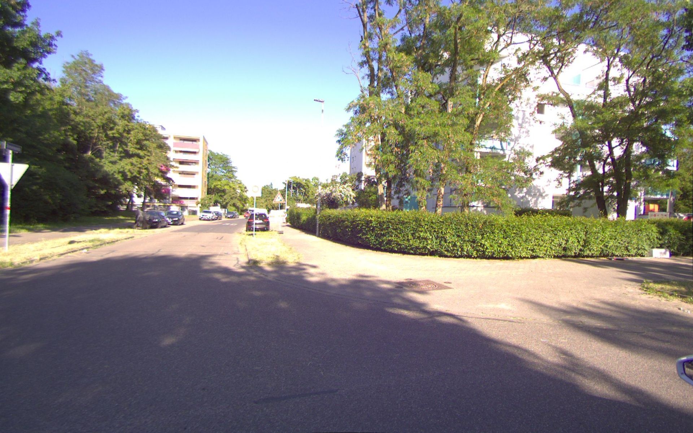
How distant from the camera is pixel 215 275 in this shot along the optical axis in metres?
8.64

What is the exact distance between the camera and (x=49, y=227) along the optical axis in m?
20.2

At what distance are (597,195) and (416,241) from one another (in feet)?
55.6

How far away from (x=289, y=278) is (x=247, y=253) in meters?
4.59

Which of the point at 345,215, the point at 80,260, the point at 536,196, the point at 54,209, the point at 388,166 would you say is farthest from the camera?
the point at 536,196

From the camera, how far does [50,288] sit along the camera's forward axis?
6.67 meters

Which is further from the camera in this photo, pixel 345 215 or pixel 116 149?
pixel 116 149

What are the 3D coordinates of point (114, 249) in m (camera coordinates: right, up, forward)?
(-8.64, -1.09, 13.06)

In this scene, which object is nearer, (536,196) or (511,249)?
(511,249)

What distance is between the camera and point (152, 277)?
26.3ft

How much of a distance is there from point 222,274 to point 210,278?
0.70 m

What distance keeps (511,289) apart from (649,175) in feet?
65.9

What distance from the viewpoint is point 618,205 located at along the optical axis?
21.2m

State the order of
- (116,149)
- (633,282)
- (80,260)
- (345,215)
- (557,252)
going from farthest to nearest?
1. (116,149)
2. (345,215)
3. (557,252)
4. (80,260)
5. (633,282)

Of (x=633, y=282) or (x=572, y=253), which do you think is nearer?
(x=633, y=282)

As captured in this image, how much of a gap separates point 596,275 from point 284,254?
9353 mm

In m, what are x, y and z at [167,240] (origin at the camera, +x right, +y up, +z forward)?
(-8.81, -0.99, 17.24)

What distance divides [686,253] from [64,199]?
36281mm

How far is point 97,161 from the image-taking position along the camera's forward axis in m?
36.8

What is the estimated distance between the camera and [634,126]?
19.2 m

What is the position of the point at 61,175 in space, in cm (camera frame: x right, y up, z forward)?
(-2003, 290, 2476)

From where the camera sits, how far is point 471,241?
1240 cm

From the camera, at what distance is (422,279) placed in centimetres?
873
